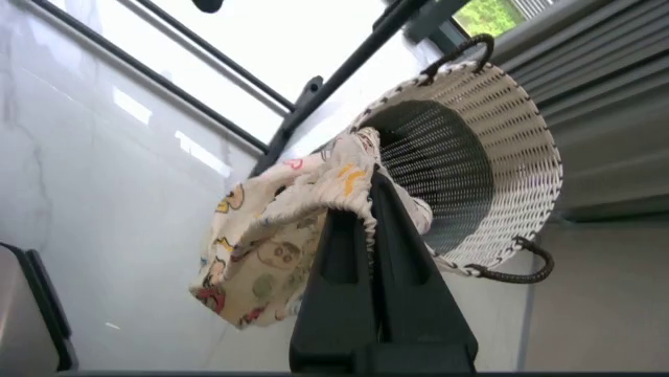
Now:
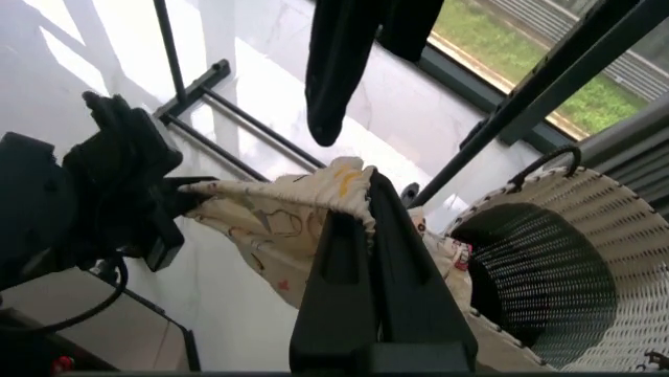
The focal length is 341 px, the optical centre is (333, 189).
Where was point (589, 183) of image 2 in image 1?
[491, 82]
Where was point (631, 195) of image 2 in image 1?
[524, 96]
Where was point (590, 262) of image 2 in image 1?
[476, 160]
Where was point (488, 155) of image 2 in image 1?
[395, 47]
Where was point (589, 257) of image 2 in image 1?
[476, 156]
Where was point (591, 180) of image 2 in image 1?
[494, 79]
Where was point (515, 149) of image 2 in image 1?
[421, 48]
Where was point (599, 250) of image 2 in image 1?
[486, 150]
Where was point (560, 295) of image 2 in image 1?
[447, 191]
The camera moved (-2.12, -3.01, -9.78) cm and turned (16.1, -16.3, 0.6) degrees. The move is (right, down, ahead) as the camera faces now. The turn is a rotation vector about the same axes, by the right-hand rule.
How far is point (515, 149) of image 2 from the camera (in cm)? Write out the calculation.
In image 1: (421, 48)
Lens distortion: small
Without the rotation = (421, 48) rotated by (-16.1, 16.3, -0.6) degrees = (523, 140)
Shift in y = 140 - 149 = -9 px, too small to triangulate
Estimated depth ≈ 148.9 cm
